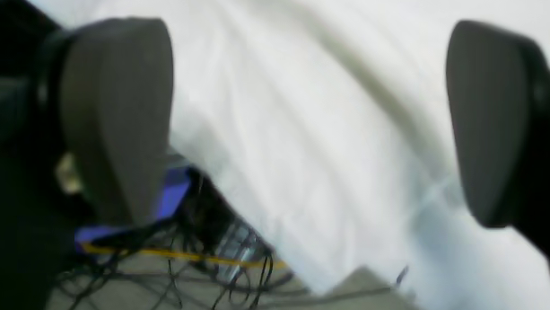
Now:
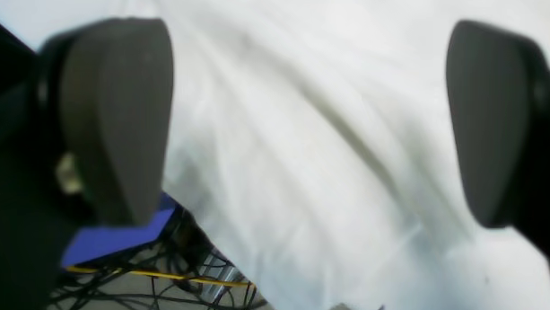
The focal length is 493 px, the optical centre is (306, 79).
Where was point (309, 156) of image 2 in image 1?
[326, 107]
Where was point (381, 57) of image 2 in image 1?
out of view
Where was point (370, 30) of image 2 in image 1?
out of view
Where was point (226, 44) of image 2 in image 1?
out of view
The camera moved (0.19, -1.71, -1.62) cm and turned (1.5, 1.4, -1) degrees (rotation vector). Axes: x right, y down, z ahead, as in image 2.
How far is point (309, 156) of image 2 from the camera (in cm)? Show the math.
Match in image 1: (326, 107)
Lens distortion: small
Without the rotation = (326, 107) rotated by (-1.5, -1.4, 1) degrees = (313, 120)
Disparity in y = 120 - 156 = -36 px
Pixels from centre = 120 - 79 = 41 px
Depth = (focal length * move down - pixels from centre * move ahead) / disparity = (493 * (-1.71) - 41 * (-1.62)) / (-36) = (-843.03 - (-66.42)) / (-36) = -776.61 / (-36) = 21.6 cm
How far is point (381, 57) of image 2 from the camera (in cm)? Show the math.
Match in image 1: out of view, so can't triangulate
Depth: about 21.5 cm
